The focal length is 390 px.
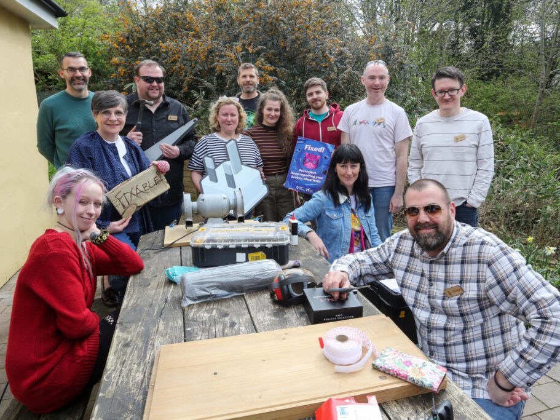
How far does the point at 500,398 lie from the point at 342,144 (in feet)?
6.22

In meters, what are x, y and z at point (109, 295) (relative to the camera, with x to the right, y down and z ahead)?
(-1.34, 0.67, 3.09)

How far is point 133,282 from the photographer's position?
2.03m

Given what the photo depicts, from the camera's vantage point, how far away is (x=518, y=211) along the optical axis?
4791 millimetres

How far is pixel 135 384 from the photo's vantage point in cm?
125

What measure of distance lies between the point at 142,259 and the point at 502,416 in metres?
1.92

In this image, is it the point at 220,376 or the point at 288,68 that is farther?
the point at 288,68

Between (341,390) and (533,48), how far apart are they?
11.4 metres

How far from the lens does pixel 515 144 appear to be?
570 centimetres

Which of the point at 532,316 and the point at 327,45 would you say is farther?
the point at 327,45

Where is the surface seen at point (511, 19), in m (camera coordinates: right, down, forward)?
(6.31, -5.17, 10.68)

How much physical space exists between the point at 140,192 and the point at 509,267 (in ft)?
7.45

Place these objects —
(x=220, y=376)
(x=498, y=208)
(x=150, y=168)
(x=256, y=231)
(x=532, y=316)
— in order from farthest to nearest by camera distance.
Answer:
(x=498, y=208), (x=150, y=168), (x=256, y=231), (x=532, y=316), (x=220, y=376)

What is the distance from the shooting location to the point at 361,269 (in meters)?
1.95

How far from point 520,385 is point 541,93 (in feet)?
32.1

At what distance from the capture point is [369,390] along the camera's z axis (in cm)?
110

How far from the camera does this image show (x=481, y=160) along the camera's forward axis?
3.18 metres

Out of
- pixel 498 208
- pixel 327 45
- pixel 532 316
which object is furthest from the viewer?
pixel 327 45

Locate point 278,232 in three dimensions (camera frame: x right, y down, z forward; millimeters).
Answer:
(-10, 123, 2176)

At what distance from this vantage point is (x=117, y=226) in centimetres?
275

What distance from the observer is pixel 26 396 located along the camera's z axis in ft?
4.95

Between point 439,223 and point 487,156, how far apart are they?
1871mm

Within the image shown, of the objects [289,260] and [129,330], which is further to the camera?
[289,260]
